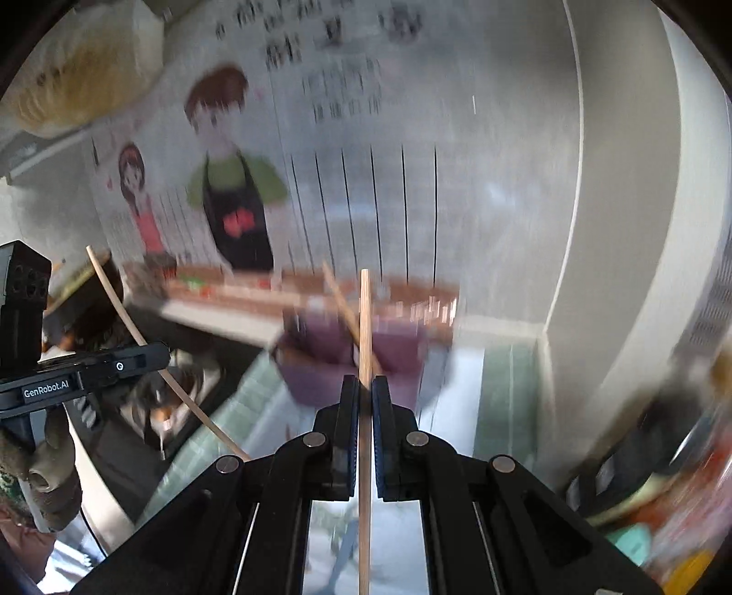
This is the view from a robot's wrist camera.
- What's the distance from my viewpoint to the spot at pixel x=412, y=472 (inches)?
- Estimated at 2.8 inches.
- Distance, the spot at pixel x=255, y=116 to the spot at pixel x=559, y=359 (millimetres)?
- I get 545 millimetres.
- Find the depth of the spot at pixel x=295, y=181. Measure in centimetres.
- 37.5 centimetres from the camera.
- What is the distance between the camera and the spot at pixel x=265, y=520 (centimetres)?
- 4.8 centimetres or so.
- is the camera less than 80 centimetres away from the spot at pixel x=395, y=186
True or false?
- true
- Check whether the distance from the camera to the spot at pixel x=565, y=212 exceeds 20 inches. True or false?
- false
